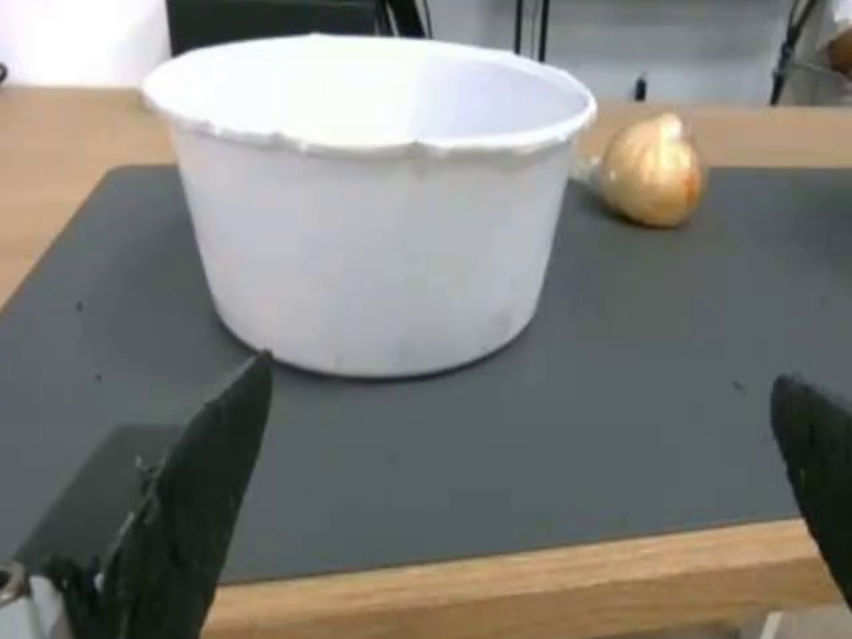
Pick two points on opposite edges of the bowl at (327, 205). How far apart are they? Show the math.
True size ≈ 18.9 cm
Edges: (185, 199), (559, 215)
Apparent size = sqrt((559 - 185)^2 + (215 - 199)^2) = 374 px
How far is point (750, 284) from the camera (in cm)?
44.8
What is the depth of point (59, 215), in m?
0.474
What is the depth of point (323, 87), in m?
0.449
